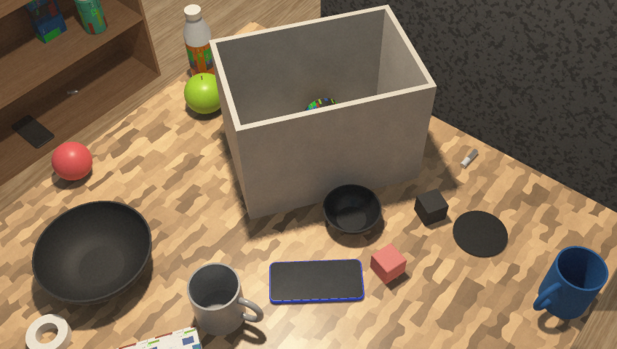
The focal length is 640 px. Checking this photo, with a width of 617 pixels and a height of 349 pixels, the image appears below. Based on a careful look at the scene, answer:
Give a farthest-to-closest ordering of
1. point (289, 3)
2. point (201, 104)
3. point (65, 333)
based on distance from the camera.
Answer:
point (289, 3) → point (201, 104) → point (65, 333)

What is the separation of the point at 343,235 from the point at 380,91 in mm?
297

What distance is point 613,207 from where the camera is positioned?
139.3 centimetres

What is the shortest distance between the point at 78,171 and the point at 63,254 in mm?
150

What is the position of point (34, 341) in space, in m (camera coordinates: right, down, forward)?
(-0.391, 0.239, 0.908)

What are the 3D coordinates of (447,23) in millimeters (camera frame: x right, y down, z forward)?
(297, -324, 1363)

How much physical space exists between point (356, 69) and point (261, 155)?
294 millimetres

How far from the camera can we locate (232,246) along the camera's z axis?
1.023 m

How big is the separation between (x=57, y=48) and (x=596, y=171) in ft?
5.226

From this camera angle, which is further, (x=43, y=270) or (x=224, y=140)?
(x=224, y=140)

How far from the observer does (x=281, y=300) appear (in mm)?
953

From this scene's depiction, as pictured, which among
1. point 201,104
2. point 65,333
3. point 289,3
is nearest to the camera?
point 65,333

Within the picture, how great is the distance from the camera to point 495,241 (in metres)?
1.016

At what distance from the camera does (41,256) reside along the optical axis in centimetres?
97.1

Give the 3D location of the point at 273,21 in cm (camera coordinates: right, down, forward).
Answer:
(-13.5, -59.8, 248.1)

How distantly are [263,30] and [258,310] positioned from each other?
437 millimetres

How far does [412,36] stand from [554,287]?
748 millimetres

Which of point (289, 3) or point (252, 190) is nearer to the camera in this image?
point (252, 190)

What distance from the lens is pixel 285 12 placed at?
98.93 inches

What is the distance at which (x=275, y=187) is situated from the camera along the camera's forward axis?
3.296 feet

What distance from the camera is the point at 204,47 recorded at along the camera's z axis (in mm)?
1181

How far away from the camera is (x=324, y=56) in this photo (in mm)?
1082
